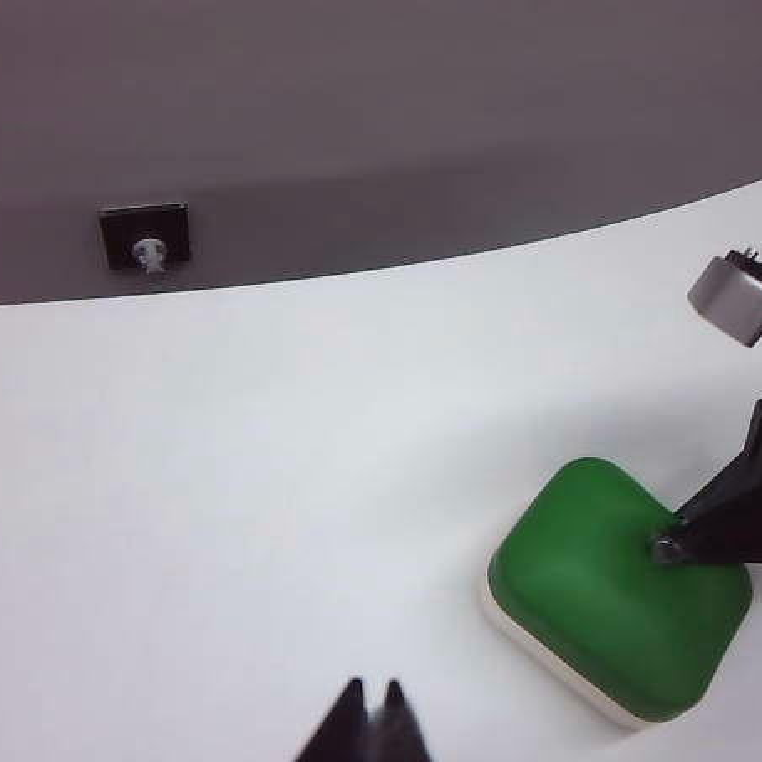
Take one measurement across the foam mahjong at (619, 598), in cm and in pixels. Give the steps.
Real span ≈ 10.2 cm
Endpoints: (520, 518), (714, 675)
Span in the image = √((714 − 520)² + (675 − 518)²) = 250 px
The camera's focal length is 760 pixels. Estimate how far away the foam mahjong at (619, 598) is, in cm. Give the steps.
Distance from the camera = focal length × real span / span in the image = 760 × 10.2 / 250 = 31.0 cm
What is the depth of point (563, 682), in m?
0.350
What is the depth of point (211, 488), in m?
0.366
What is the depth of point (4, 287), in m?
0.830
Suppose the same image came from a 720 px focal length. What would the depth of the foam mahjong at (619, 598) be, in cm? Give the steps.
Distance from the camera = focal length × real span / span in the image = 720 × 10.2 / 250 = 29.4 cm
